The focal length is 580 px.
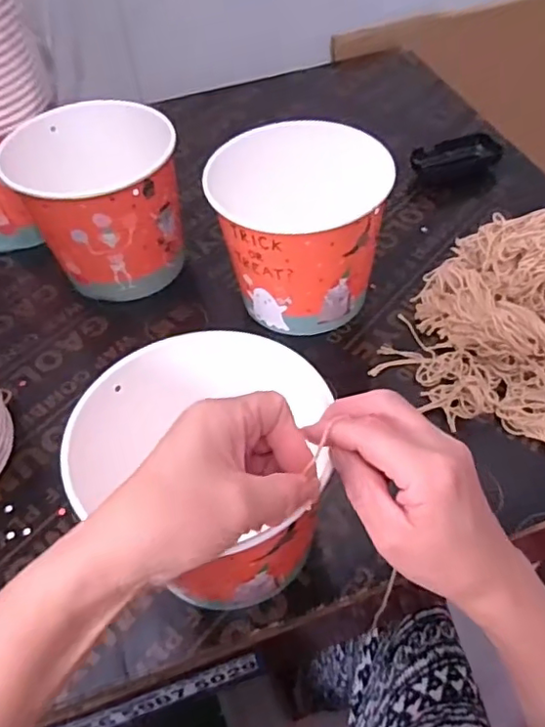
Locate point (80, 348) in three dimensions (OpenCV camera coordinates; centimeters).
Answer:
(-19.3, -0.8, 61.1)

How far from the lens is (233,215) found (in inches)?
19.91

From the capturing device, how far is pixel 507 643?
29.5 centimetres

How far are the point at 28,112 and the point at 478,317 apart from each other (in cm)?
49.3

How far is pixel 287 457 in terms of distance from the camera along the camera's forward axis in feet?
0.981

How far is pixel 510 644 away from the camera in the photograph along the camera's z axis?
293mm

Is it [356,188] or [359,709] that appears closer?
[356,188]

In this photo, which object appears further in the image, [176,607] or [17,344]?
[17,344]

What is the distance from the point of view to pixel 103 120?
0.628 m

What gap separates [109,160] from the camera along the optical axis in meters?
0.574

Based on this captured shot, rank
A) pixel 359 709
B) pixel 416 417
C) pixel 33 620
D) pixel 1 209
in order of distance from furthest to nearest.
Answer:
pixel 1 209
pixel 359 709
pixel 416 417
pixel 33 620

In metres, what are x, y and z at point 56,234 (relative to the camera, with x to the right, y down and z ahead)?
(-0.207, -0.118, 0.597)

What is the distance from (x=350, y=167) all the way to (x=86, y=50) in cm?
55.7

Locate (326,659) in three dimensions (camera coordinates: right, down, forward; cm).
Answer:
(7.5, 40.8, 74.6)

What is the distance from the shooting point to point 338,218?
489 mm

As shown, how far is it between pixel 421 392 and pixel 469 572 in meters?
0.263

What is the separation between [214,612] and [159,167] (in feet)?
1.294

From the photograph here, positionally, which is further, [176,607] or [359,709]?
[359,709]

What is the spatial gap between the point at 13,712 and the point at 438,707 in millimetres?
439

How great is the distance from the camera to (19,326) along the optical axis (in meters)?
0.644

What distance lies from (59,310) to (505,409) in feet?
1.545

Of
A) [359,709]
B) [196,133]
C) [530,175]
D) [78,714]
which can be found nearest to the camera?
[78,714]

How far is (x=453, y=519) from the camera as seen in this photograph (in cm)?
28.0
